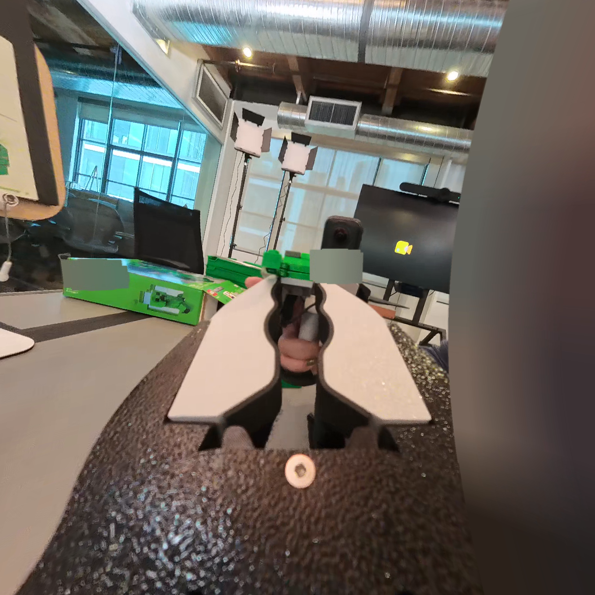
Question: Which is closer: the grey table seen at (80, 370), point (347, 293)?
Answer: Point (347, 293).

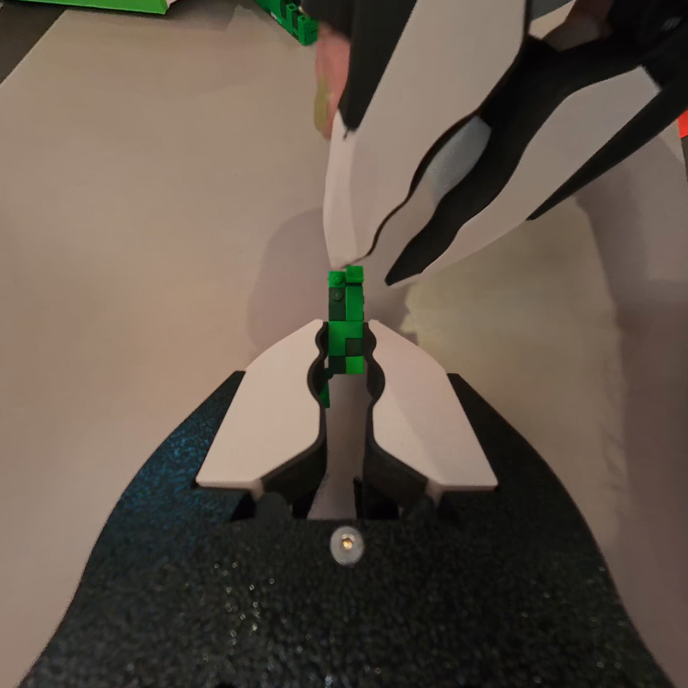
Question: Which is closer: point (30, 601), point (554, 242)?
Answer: Point (30, 601).

